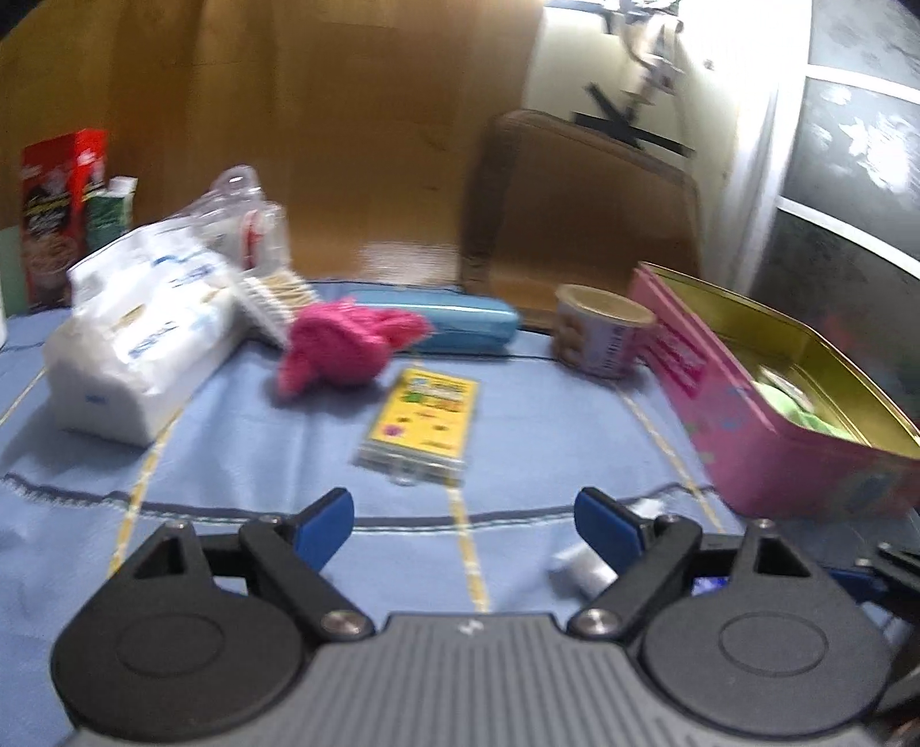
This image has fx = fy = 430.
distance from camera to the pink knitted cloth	9.4 inches
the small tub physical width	2.8 inches
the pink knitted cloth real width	2.1 inches
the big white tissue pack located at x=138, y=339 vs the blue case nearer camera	the big white tissue pack
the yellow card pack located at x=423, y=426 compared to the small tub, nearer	the yellow card pack
